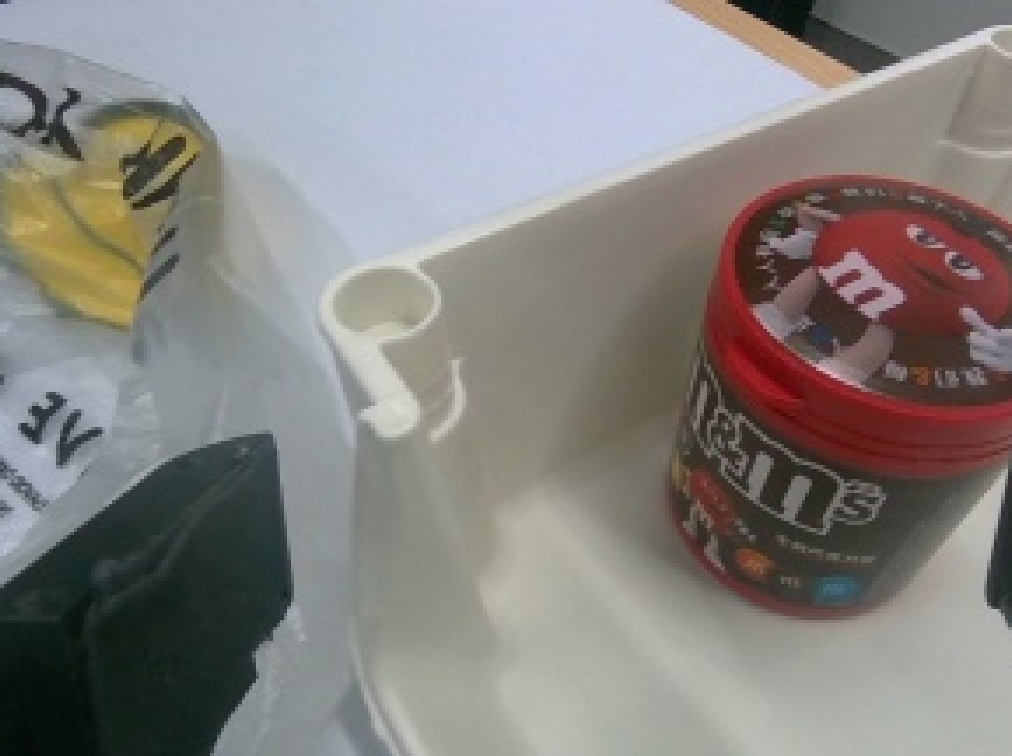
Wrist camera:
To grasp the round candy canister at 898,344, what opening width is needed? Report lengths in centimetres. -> 6.1 cm, roughly.
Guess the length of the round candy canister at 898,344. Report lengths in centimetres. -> It comes to about 9.4 cm.
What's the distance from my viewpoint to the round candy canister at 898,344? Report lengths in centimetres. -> Looks like 12.3 cm.
